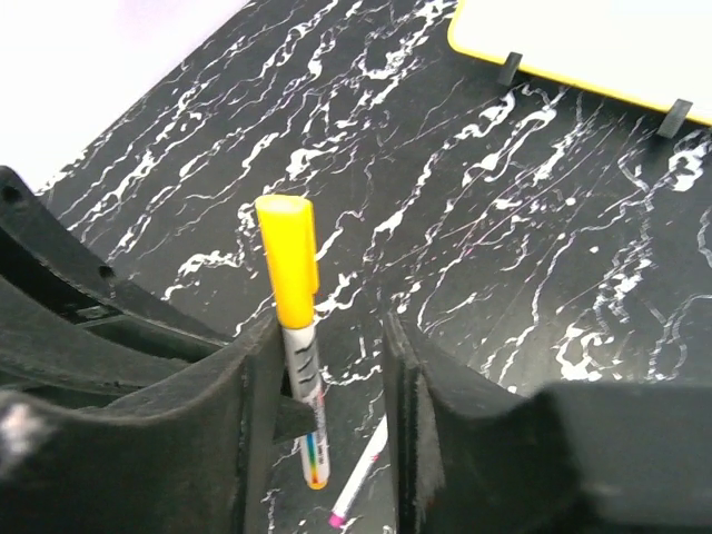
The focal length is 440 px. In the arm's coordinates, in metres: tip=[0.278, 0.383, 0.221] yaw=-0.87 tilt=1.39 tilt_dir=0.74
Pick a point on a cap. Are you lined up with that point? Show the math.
Cap: at (288, 261)
Spot straight below the gripper: (333, 320)
Gap right in the picture ≈ -0.002 m
Gap up in the picture ≈ 0.001 m
Picture right, in the arm's axes = (cos(yaw), sin(yaw)) = (cos(-0.87), sin(-0.87)) = (0.645, -0.764)
Picture up, in the arm's axes = (-sin(yaw), cos(yaw)) = (0.764, 0.645)
Move = gap right * picture right + gap up * picture up = -0.002 * (0.645, -0.764) + 0.001 * (0.764, 0.645) = (-0.001, 0.002) m
Target = tip + move = (0.278, 0.383) + (-0.001, 0.002) = (0.277, 0.385) m
Distance to move = sqrt((-0.001)^2 + 0.002^2) = 0.002 m
Lined up (within 0.02 m)? 0.002 < 0.02, so yes
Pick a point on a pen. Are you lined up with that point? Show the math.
Pen: at (306, 389)
Spot straight below the gripper: (333, 320)
Gap right in the picture ≈ -0.012 m
Gap up in the picture ≈ -0.020 m
Picture right, in the arm's axes = (cos(yaw), sin(yaw)) = (cos(-0.87), sin(-0.87)) = (0.645, -0.764)
Picture up, in the arm's axes = (-sin(yaw), cos(yaw)) = (0.764, 0.645)
Move = gap right * picture right + gap up * picture up = -0.012 * (0.645, -0.764) + (-0.020) * (0.764, 0.645) = (-0.023, -0.004) m
Target = tip + move = (0.278, 0.383) + (-0.023, -0.004) = (0.255, 0.379) m
Distance to move = sqrt((-0.023)^2 + (-0.004)^2) = 0.023 m
Lined up (within 0.02 m)? 0.023 >= 0.02, so no
